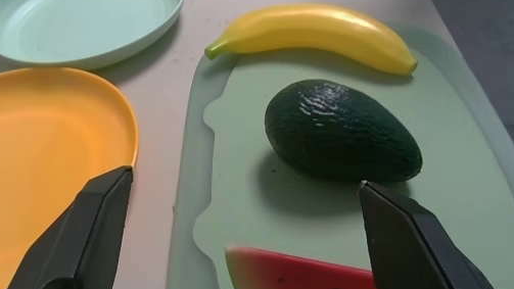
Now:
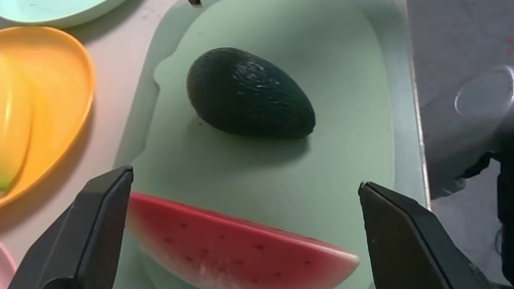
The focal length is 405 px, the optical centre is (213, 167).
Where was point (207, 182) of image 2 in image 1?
[299, 237]
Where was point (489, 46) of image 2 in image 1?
hidden
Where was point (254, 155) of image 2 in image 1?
[349, 203]
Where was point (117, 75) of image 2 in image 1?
[156, 119]
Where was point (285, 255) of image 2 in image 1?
out of view
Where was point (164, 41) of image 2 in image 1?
[206, 83]
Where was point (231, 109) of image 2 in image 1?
[328, 149]
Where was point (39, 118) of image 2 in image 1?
[65, 171]
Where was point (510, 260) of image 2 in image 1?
out of view
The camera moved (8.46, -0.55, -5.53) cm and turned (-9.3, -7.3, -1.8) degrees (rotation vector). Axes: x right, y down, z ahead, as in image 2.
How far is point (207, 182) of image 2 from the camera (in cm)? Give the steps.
In image 1: (299, 237)
Lens distortion: small
With the camera's turn undone = (299, 237) rotated by (9.3, 7.3, 1.8) degrees = (352, 175)
Parallax in x = 352 - 207 = 145 px
Pixels from centre = 352 - 213 = 139 px
Depth = (focal length × move right - pixels from centre × move ahead) / parallax = (405 × 8.46 - 139 × (-5.53)) / 145 = (3426.3 - (-768.67)) / 145 = 4194.97 / 145 = 28.9 cm
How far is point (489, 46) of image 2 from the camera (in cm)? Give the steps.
In image 1: hidden, so can't triangulate
Depth ≈ 125.6 cm
